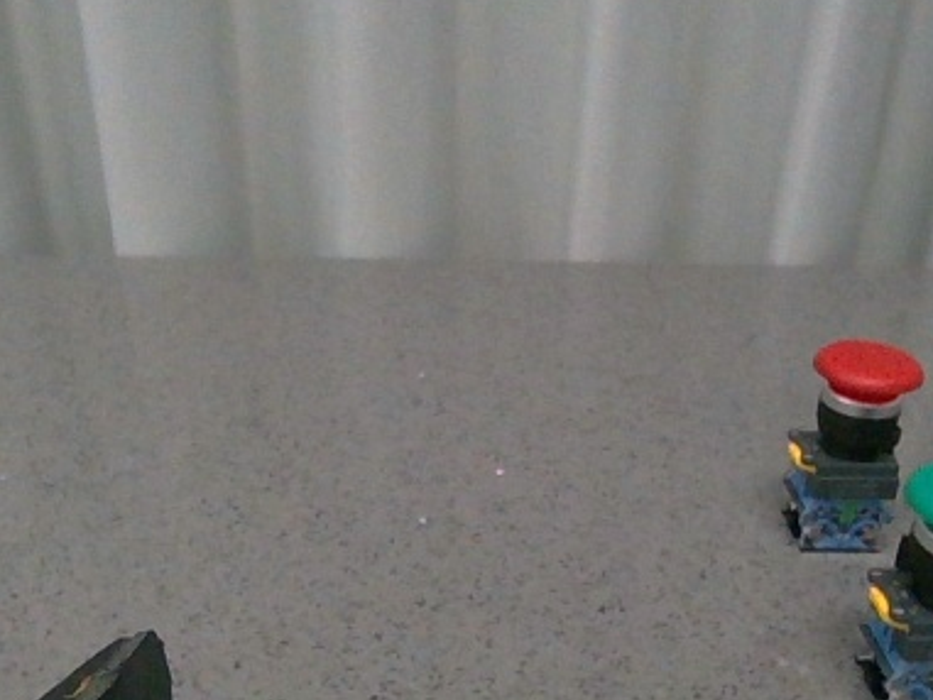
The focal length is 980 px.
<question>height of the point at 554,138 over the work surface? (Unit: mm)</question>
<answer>84</answer>
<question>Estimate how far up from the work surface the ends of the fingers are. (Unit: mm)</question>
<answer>151</answer>
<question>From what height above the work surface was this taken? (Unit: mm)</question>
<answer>218</answer>
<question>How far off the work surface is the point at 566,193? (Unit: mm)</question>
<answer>49</answer>
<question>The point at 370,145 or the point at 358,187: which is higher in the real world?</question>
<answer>point at 370,145</answer>
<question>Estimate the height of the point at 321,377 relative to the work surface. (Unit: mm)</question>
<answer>0</answer>
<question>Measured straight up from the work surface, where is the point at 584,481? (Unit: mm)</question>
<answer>0</answer>
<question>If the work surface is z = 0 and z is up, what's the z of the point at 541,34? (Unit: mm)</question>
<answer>149</answer>
